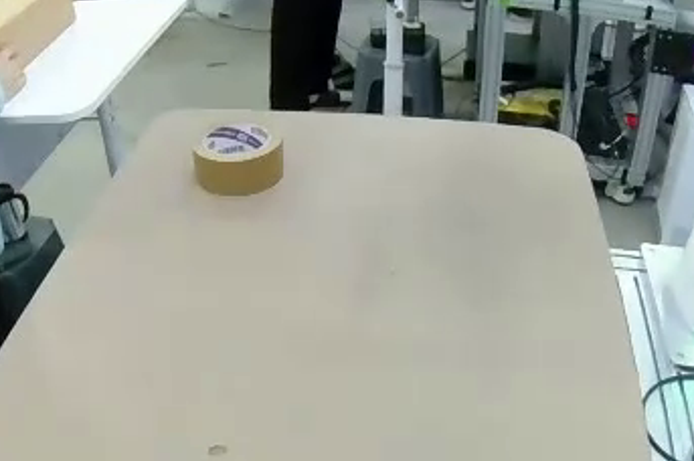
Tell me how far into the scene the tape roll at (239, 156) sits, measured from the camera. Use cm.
85.0 cm.
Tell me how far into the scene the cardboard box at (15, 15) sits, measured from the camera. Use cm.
122.0 cm.
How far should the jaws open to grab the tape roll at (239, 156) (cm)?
10.4 cm.
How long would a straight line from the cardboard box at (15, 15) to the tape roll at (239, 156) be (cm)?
66.5 cm.
